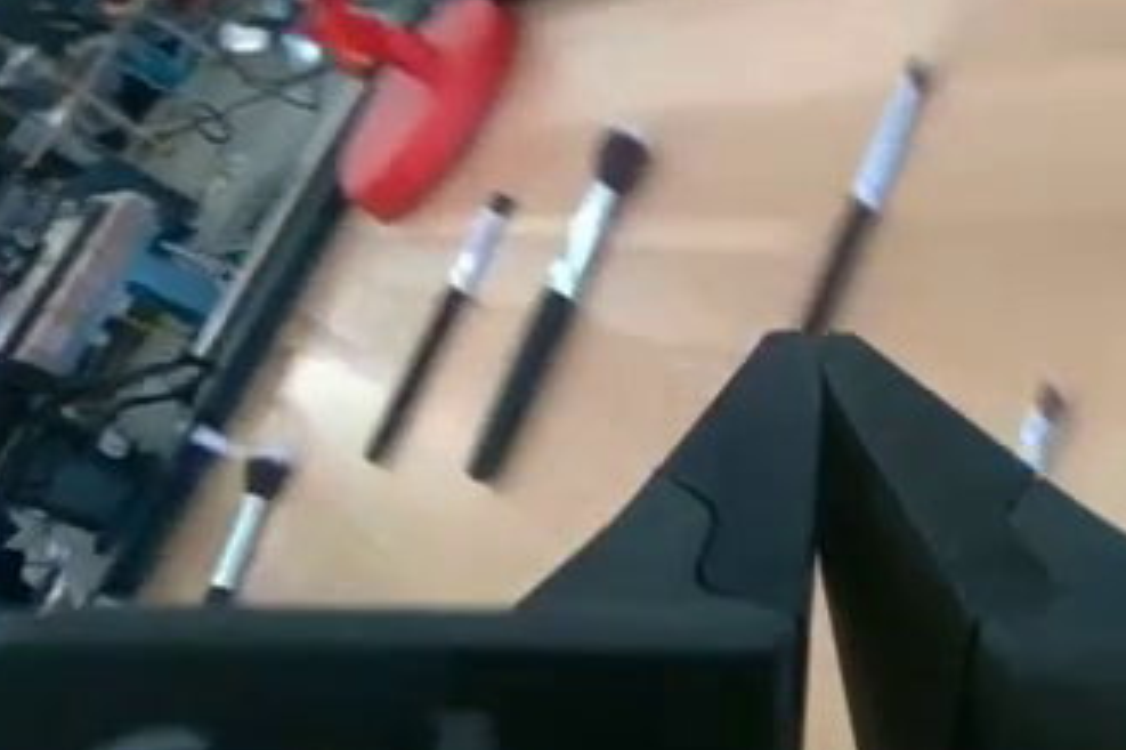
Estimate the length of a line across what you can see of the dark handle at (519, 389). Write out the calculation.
Real size ≈ 7.6 cm
Opposite edges: (481, 477), (561, 295)
Size in pixels = sqrt((561 - 481)^2 + (477 - 295)^2) = 199 px
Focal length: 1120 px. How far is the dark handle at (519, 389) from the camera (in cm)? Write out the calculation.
Distance = focal length * real size / size in pixels = 1120 * 7.6 / 199 = 42.8 cm
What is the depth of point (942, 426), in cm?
8.4
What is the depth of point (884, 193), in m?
0.335
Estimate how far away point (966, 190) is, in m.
0.309
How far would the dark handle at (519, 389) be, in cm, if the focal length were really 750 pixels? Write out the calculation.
Distance = focal length * real size / size in pixels = 750 * 7.6 / 199 = 28.6 cm
